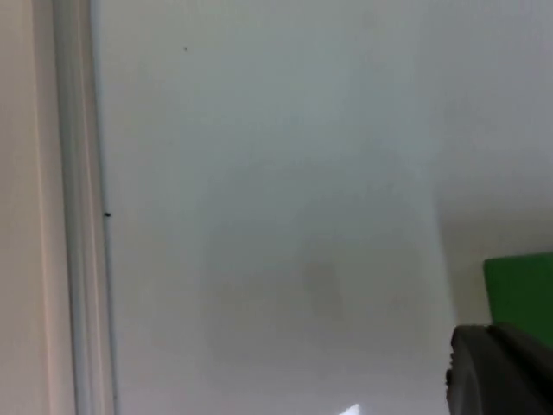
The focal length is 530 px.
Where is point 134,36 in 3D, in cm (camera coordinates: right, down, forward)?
(-4.9, -6.1, 18.0)

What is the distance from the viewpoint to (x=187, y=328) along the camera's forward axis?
169 mm

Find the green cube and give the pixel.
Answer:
(520, 290)

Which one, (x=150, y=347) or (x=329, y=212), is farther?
(x=329, y=212)

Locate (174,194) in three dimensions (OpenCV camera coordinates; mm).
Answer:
(-35, -8, 175)

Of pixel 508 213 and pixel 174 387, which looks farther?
pixel 508 213

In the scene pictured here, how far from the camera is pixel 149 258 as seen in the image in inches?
6.67

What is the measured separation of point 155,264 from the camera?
0.17m

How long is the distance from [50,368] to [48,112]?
7.9cm

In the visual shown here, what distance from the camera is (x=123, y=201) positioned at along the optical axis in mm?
170

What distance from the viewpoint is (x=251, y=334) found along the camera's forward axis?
173mm

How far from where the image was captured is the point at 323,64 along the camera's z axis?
0.641 feet

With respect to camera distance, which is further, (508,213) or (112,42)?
(508,213)

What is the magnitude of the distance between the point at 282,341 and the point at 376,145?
78mm

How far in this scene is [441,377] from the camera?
0.610 feet

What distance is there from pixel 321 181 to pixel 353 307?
0.148ft

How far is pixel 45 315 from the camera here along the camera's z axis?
0.16 meters

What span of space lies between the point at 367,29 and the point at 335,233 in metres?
0.08
